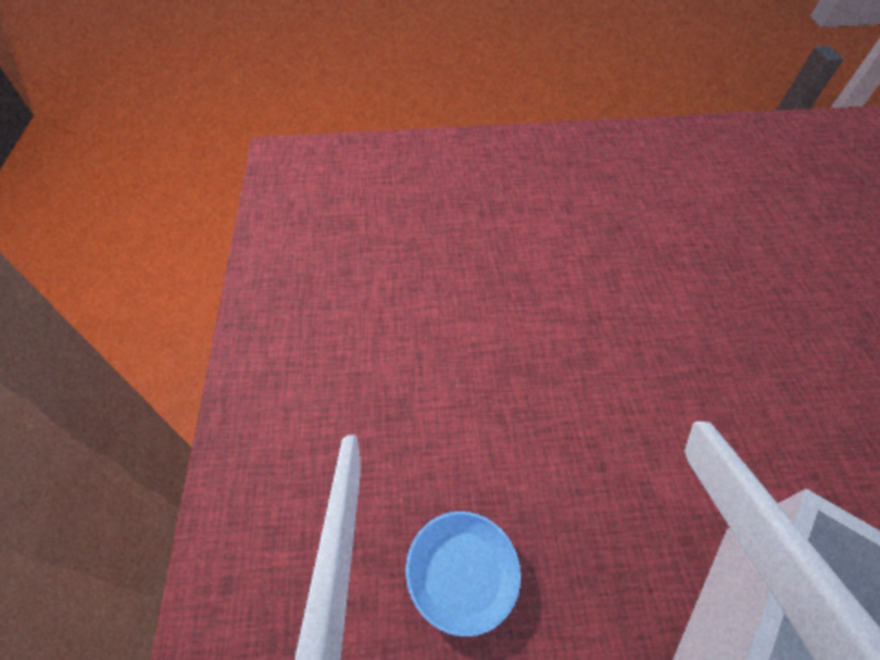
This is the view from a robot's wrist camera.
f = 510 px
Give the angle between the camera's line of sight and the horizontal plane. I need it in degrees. Approximately 55 degrees
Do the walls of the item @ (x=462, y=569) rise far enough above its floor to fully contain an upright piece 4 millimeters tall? Yes
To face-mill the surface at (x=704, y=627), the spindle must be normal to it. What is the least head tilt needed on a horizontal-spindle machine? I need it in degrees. Approximately 0 degrees
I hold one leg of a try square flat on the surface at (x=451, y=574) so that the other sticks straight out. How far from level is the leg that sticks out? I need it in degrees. Approximately 90 degrees
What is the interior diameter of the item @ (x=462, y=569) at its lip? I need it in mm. Approximately 57 millimeters
